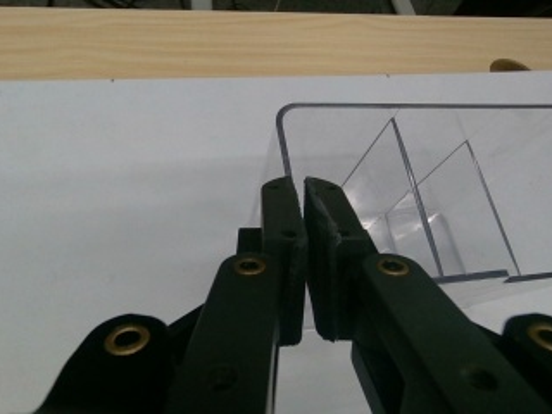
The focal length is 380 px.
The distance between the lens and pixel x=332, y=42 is 32.6 cm.
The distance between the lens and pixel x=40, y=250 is 18.7 cm.
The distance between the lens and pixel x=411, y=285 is 7.0 cm.
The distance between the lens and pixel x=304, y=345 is 18.9 cm.
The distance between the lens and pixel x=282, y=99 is 26.0 cm.
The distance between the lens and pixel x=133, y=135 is 22.8 cm.
